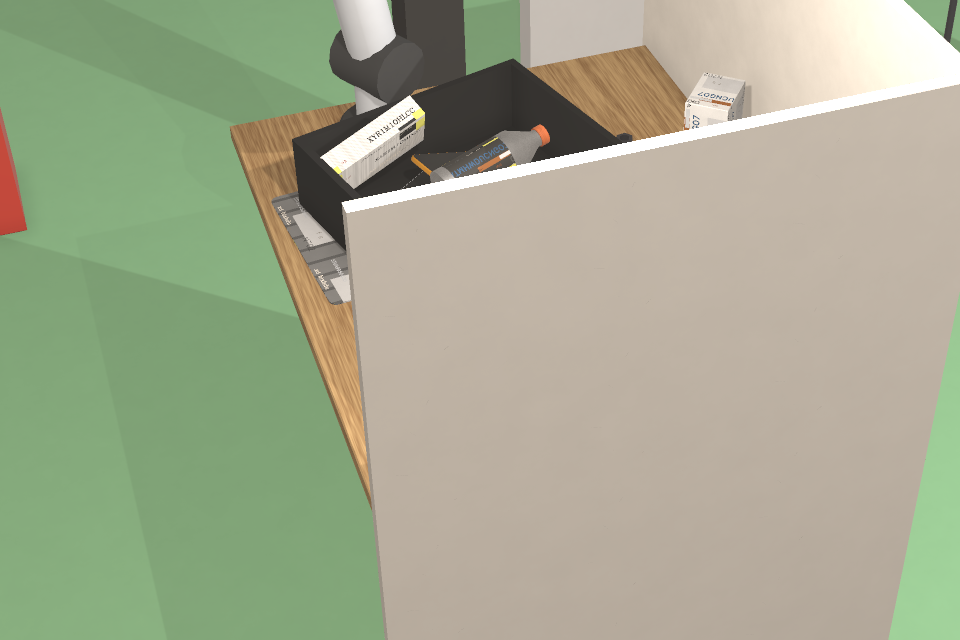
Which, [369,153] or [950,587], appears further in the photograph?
[950,587]

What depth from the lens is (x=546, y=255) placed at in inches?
72.06

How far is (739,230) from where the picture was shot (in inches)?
74.74

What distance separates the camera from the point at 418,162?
2520 millimetres

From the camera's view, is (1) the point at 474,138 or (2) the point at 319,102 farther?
(2) the point at 319,102

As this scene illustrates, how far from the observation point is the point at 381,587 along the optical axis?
2.10 metres

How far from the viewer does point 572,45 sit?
4218mm

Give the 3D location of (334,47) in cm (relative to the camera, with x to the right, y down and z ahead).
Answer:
(-22.8, -42.8, 260.0)

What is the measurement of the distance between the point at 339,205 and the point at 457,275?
2.138 feet

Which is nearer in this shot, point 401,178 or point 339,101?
point 401,178

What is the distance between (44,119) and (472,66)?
1.16 metres

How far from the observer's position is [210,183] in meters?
4.17

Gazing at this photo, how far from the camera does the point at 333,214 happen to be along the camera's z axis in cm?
245.7

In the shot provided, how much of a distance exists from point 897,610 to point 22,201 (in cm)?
234.2

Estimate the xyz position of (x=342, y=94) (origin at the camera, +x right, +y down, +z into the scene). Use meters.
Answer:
(-0.371, -0.608, 4.469)

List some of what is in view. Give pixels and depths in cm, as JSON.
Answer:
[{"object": "box", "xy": [378, 143], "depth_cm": 246.1}]

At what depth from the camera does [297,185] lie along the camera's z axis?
8.343ft

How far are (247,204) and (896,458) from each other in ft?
7.28
